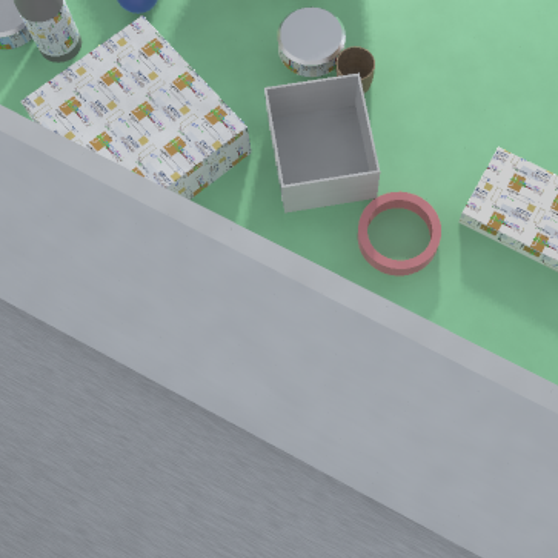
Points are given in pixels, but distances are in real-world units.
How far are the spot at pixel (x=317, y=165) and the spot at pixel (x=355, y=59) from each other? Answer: Roughly 147 millimetres
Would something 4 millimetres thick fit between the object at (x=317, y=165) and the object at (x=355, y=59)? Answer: Yep
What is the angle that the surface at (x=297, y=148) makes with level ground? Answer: Roughly 0 deg
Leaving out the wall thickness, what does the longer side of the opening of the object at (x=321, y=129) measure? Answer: Roughly 124 millimetres
